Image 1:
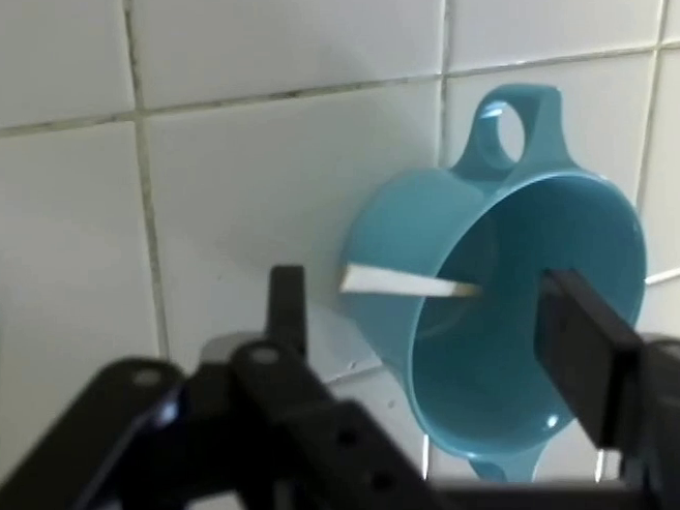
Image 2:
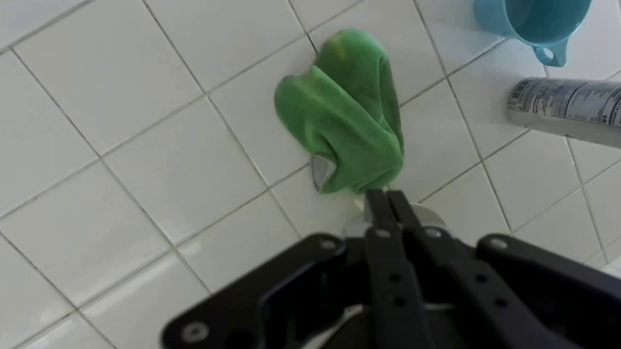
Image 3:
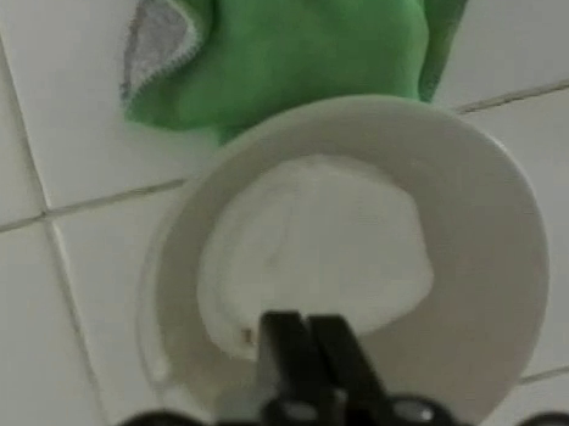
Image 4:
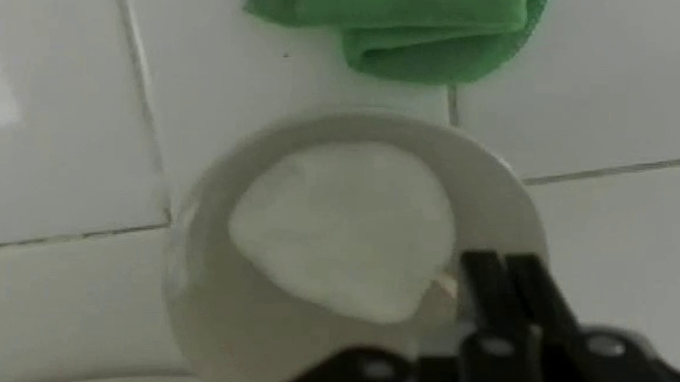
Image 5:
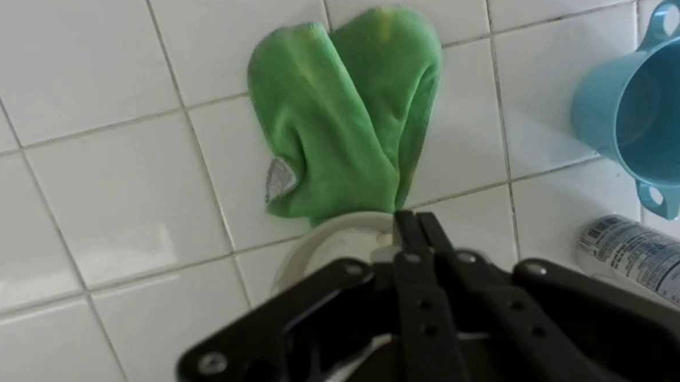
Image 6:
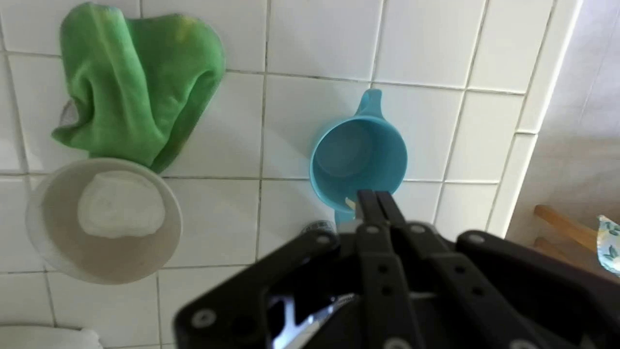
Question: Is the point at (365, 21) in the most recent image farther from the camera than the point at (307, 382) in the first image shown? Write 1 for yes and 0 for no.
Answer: 1

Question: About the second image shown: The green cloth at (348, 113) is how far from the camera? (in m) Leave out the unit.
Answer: 0.370

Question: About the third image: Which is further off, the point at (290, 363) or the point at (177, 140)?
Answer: point at (177, 140)

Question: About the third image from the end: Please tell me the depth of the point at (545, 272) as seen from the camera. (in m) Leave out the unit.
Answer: 0.155

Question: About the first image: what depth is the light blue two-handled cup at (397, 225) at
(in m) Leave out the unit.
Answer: 0.245

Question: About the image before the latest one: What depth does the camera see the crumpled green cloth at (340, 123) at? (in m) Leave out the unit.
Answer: 0.277

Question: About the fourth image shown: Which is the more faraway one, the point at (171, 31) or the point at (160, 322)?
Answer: point at (160, 322)

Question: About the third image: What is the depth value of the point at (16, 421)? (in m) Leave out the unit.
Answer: 0.324

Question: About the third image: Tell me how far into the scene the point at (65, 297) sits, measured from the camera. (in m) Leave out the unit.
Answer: 0.315

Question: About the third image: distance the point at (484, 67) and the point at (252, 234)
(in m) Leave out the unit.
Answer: 0.098

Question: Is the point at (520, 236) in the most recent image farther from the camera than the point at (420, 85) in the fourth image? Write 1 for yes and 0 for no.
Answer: 1

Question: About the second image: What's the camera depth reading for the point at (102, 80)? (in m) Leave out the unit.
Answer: 0.347

